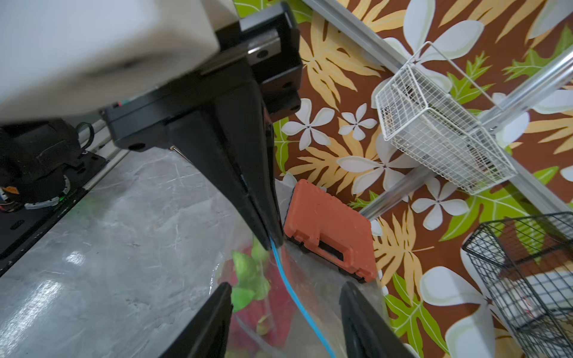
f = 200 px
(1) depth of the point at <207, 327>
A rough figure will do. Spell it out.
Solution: seven centimetres
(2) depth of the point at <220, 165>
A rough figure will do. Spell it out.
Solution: ten centimetres
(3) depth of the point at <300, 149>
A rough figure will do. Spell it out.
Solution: sixty-one centimetres
